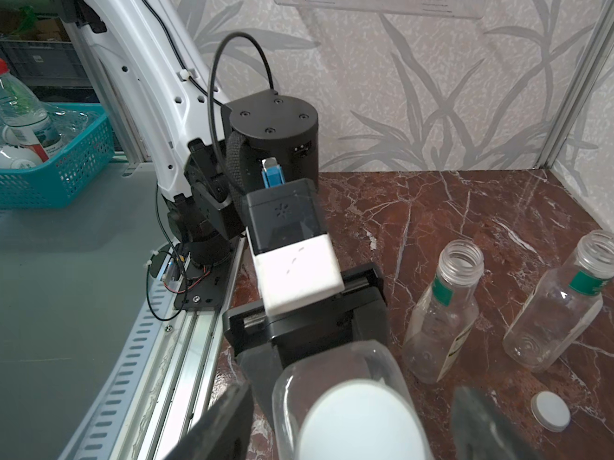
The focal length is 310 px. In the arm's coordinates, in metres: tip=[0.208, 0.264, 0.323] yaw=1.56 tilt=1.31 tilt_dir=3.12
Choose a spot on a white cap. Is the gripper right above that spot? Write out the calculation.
White cap: at (547, 405)
Spot straight below the gripper: (352, 398)
Error right in the picture ≈ 0.253 m
Error up in the picture ≈ 0.113 m, after correcting for the viewing angle (in raw pixels, the point is below the landing spot)
Picture right, in the arm's axes = (cos(yaw), sin(yaw)) = (cos(1.56), sin(1.56)) = (0.011, 1.000)
Picture up, in the arm's axes = (-sin(yaw), cos(yaw)) = (-1.000, 0.011)
Move = error right × picture right + error up × picture up = 0.253 × (0.011, 1.000) + 0.113 × (-1.000, 0.011) = (-0.110, 0.254) m
Goal = tip + move = (0.208, 0.264) + (-0.110, 0.254) = (0.098, 0.518) m
Length of the move = √((-0.110)² + 0.254²) = 0.277 m
Lined up (within 0.02 m)? 0.277 ≥ 0.02, so no
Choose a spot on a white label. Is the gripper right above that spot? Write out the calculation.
White label: at (460, 337)
Spot straight below the gripper: (352, 398)
Error right in the picture ≈ 0.127 m
Error up in the picture ≈ 0.139 m
Picture right, in the arm's axes = (cos(yaw), sin(yaw)) = (cos(1.56), sin(1.56)) = (0.011, 1.000)
Picture up, in the arm's axes = (-sin(yaw), cos(yaw)) = (-1.000, 0.011)
Move = error right × picture right + error up × picture up = 0.127 × (0.011, 1.000) + 0.139 × (-1.000, 0.011) = (-0.138, 0.129) m
Goal = tip + move = (0.208, 0.264) + (-0.138, 0.129) = (0.070, 0.393) m
Length of the move = √((-0.138)² + 0.129²) = 0.189 m
Lined up (within 0.02 m)? 0.189 ≥ 0.02, so no
